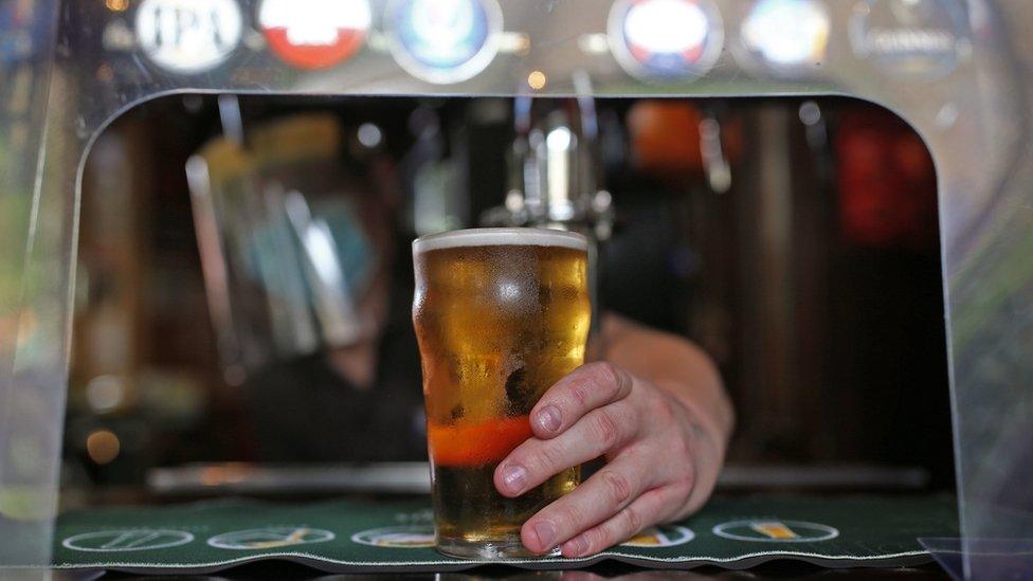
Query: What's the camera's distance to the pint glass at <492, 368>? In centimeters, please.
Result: about 62.3 cm
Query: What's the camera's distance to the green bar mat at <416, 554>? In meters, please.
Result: about 0.645 m
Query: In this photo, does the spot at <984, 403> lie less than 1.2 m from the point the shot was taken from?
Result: yes
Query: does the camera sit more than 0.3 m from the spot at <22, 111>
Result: yes
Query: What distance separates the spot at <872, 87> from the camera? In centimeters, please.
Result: about 67.3 cm
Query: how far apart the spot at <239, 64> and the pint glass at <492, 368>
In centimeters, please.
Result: about 19.1 cm
